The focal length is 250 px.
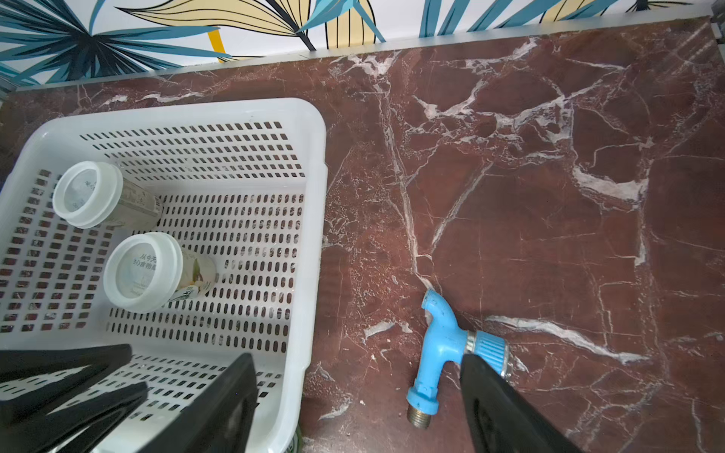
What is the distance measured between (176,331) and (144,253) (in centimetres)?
10.3

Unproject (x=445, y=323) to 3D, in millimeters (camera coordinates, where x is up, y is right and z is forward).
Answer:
(-88, 83, 237)

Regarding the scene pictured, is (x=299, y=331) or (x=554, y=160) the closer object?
(x=299, y=331)

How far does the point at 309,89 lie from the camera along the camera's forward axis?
36.3 centimetres

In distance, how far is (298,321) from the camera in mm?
178

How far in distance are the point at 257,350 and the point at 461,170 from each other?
0.970 ft

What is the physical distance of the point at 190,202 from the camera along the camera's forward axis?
0.34 m

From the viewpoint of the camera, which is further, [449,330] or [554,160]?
[554,160]

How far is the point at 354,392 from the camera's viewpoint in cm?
25.6

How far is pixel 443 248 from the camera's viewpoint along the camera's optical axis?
276 millimetres

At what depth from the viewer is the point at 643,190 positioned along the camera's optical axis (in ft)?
0.84

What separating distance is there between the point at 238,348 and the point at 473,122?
36.5 centimetres

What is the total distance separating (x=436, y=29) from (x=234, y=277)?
1.365ft

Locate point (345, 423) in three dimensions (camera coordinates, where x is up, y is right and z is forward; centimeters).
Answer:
(-18.4, -1.1, 25.1)

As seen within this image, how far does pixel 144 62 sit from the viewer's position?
0.45 meters

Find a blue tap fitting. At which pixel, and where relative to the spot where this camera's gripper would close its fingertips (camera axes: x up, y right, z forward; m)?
[438,344], offset (-0.052, 0.075, 0.136)

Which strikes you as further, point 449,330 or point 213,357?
point 213,357

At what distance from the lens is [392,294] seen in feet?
0.90
